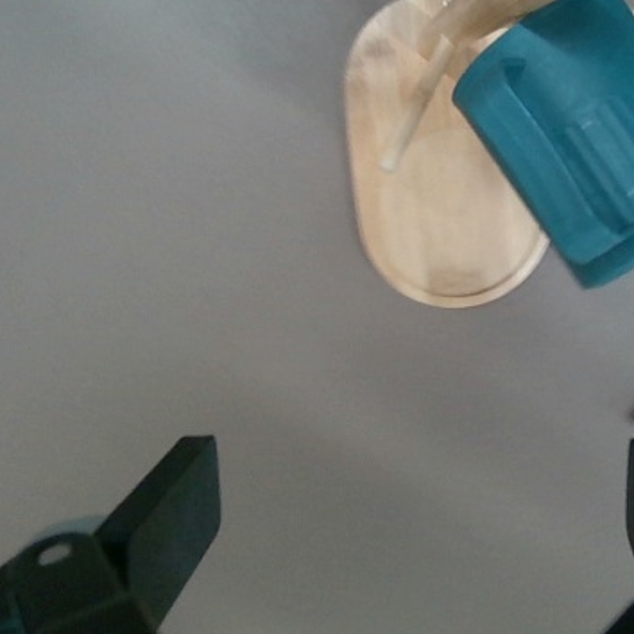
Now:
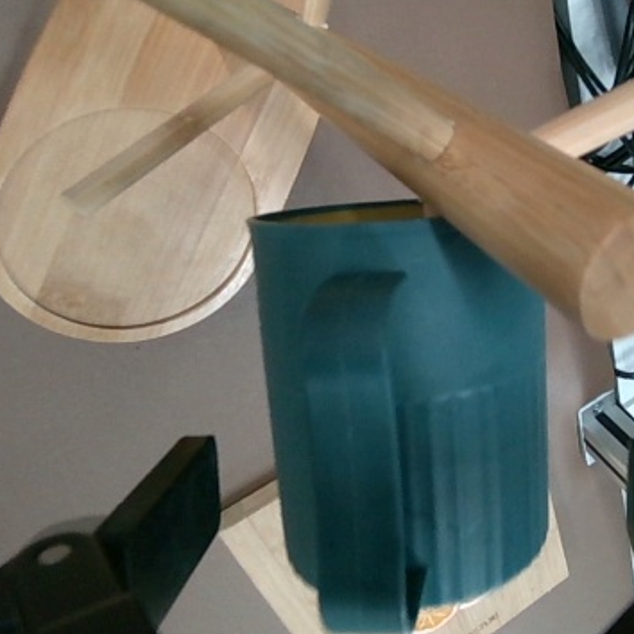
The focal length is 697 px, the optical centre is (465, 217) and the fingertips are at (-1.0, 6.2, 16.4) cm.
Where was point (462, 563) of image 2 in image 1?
out of view
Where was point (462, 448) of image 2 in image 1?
[616, 139]
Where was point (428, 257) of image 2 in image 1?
[531, 42]
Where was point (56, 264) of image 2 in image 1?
[427, 261]
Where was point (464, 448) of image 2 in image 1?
[617, 139]
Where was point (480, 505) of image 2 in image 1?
out of view
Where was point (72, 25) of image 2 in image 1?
[359, 107]
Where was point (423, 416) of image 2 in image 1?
[577, 129]
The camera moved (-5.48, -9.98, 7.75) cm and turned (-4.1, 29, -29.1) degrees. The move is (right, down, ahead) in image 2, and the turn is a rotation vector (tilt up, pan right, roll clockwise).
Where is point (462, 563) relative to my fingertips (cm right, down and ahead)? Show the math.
In image 1: out of view, so can't triangulate
Estimated depth ≈ 16.6 cm
Right of the camera = (x - centre x) × depth / focal length = (462 - 465) × 16.6 / 697 = -0.1 cm
Down from the camera = (y - centre y) × depth / focal length = (563 - 217) × 16.6 / 697 = 8.2 cm
From the fingertips = (right, down, depth) - fingertips = (-0.1, 8.2, 16.6) - (-1.0, 6.2, 16.4) = (0.9, 2.0, 0.2) cm
Between the fingers? no
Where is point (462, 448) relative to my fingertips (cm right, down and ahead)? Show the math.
In image 1: (616, 139)
Lens distortion: small
Without the rotation = (616, 139) rotated by (4.1, -29, 29.1) degrees = (303, 83)
Shift in y = 83 - 448 = -365 px
Pixels from centre = 83 - 217 = -134 px
Depth = (focal length × move down - pixels from centre × move ahead) / shift = (697 × (-9.98) - (-134) × 7.75) / (-365) = (-6956.06 - (-1038.5)) / (-365) = -5917.56 / (-365) = 16.2 cm
Right of the camera = (x - centre x) × depth / focal length = (462 - 465) × 16.2 / 697 = -0.1 cm
Down from the camera = (y - centre y) × depth / focal length = (448 - 217) × 16.2 / 697 = 5.4 cm
From the fingertips = (right, down, depth) - fingertips = (-0.1, 5.4, 16.2) - (-1.0, 6.2, 16.4) = (0.9, -0.8, -0.2) cm
Between the fingers? yes
